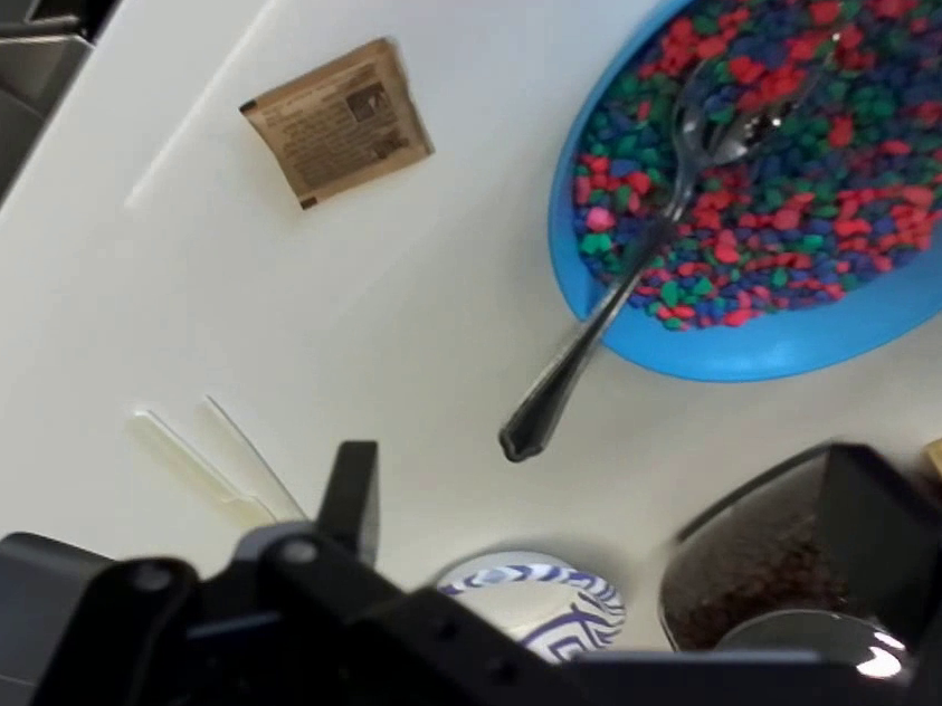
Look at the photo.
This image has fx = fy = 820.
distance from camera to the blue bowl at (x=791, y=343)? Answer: 33.6cm
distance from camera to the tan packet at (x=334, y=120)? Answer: 30.7cm
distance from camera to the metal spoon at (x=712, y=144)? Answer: 28.2cm
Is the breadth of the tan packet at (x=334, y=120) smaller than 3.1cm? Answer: no
